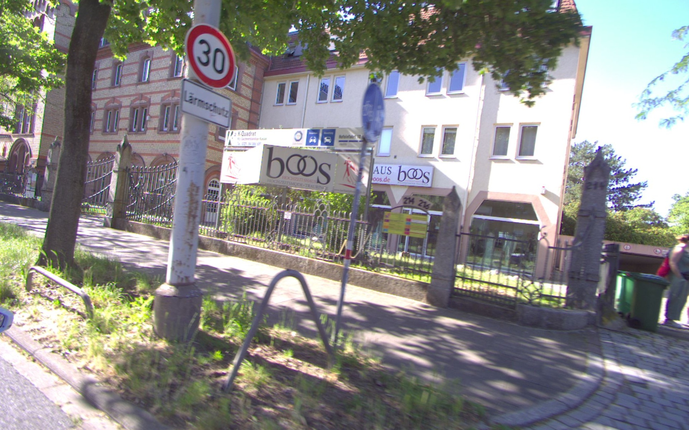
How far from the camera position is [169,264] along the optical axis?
728 cm

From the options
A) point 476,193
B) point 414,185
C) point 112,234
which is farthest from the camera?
point 414,185

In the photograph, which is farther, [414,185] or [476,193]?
[414,185]

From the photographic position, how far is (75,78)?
5.16 metres

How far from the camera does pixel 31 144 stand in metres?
26.5

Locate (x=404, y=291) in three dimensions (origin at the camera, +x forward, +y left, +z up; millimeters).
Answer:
(6647, -1089, -1211)

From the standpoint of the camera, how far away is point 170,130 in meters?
21.1

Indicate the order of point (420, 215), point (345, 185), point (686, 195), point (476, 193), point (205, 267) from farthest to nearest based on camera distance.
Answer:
point (686, 195) > point (476, 193) > point (345, 185) > point (205, 267) > point (420, 215)

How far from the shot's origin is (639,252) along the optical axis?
24776 mm

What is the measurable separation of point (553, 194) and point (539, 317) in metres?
11.4

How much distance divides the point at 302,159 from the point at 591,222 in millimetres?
6505

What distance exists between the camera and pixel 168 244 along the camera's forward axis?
10006 mm

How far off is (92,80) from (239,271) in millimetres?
4002

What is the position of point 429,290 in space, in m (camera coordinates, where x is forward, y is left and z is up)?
(6.33, -1.49, -1.14)

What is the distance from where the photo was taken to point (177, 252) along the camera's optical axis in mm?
8857

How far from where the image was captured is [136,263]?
700 centimetres

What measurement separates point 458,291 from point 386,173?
1291 centimetres

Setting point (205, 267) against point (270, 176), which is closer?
point (205, 267)

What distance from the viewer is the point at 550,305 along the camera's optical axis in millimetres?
6289

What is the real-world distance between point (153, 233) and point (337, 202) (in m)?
5.77

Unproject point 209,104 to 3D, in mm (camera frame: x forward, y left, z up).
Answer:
(3578, 1386, 1167)

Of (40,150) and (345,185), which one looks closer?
(345,185)

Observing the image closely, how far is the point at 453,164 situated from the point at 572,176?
3087 centimetres
